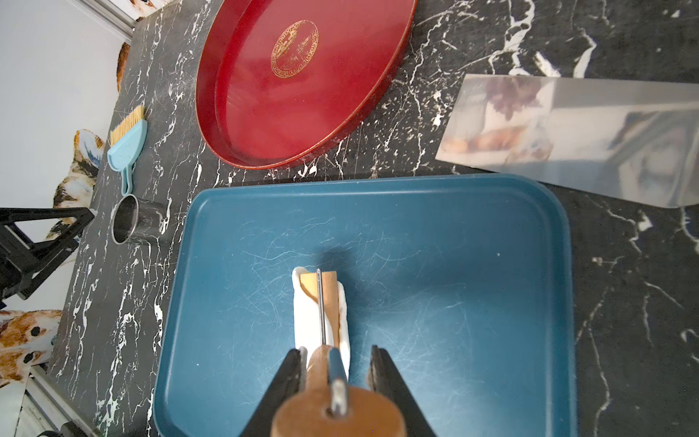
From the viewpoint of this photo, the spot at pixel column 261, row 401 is 64 millimeters away.
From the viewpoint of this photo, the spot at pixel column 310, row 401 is 62 millimeters away.
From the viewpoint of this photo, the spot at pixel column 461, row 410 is 162 millimeters away.
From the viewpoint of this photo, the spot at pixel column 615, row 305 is 142 millimeters away.
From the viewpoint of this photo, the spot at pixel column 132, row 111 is 472 millimeters away.
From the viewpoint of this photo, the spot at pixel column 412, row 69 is 226 millimeters away.
